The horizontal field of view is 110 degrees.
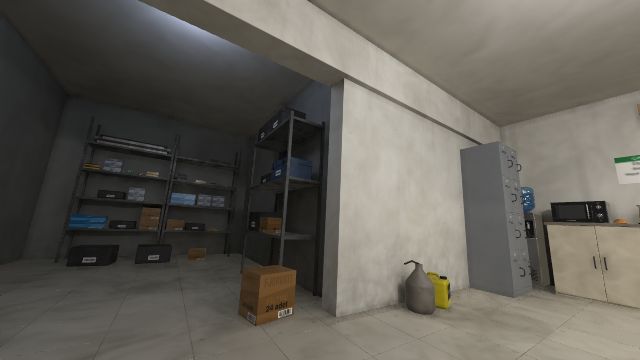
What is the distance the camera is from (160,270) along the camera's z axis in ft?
9.48

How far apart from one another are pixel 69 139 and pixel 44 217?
47.29 inches

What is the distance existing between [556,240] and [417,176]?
198.5 centimetres

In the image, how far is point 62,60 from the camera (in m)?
2.78

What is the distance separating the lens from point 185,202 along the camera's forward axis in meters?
3.94

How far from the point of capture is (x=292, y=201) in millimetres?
2947

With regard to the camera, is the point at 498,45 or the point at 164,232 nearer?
the point at 498,45

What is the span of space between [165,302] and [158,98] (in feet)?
10.33

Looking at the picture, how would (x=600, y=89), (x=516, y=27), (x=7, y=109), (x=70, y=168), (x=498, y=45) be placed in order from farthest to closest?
(x=70, y=168)
(x=600, y=89)
(x=7, y=109)
(x=498, y=45)
(x=516, y=27)

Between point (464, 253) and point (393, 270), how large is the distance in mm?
1372

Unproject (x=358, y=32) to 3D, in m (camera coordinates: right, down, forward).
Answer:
(0.368, -1.409, 2.161)

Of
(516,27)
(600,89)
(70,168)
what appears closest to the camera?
(516,27)

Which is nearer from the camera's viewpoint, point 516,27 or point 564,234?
point 516,27

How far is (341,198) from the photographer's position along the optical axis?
1.88 m

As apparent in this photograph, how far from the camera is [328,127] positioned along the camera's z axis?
2477 millimetres

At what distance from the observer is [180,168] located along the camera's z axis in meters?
4.29

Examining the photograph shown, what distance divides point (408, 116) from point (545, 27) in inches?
51.50

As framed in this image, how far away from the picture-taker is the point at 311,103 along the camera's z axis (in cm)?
290.1

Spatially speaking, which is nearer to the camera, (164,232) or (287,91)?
(287,91)

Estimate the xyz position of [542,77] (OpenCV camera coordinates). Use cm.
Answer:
(260.8, -120.1, 265.1)

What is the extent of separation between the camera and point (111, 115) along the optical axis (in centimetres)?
383.3

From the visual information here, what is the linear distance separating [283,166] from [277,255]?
4.609ft

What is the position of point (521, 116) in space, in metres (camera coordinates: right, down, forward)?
(3.170, -0.999, 3.558)
